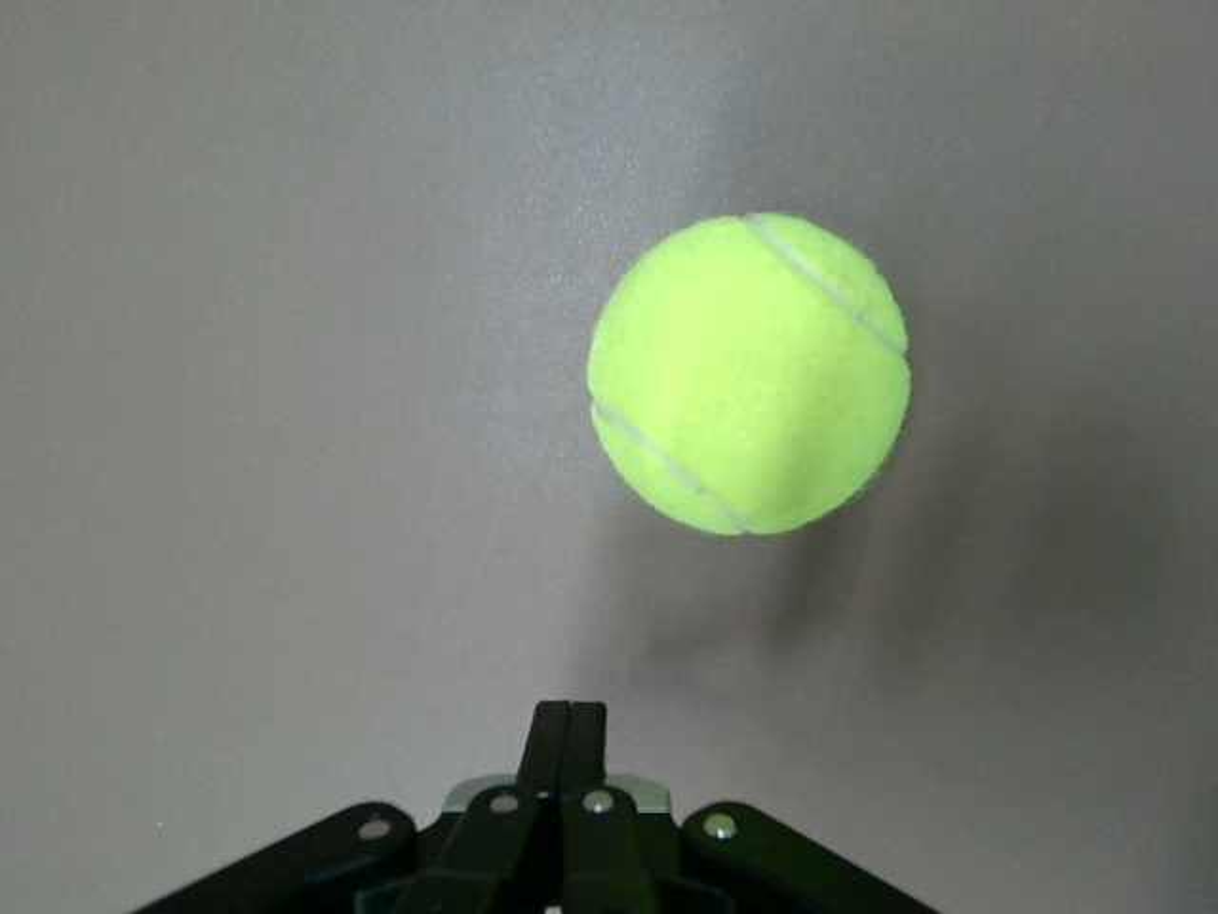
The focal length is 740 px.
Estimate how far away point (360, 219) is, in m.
0.184
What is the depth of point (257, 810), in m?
0.222
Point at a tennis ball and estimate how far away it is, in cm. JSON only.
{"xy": [750, 370], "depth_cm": 12.3}
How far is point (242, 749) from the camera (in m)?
0.219
